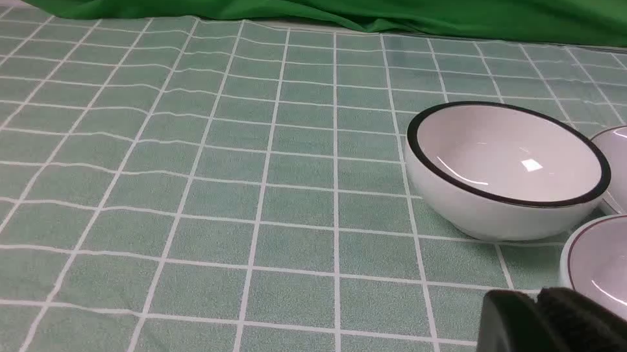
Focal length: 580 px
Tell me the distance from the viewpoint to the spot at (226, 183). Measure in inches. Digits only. 15.2
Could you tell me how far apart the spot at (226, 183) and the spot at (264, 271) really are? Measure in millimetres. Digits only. 85
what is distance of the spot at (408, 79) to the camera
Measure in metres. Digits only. 0.540
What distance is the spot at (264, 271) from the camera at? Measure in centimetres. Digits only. 32.1
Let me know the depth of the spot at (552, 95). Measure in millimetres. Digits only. 530
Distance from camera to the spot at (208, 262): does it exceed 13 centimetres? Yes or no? Yes
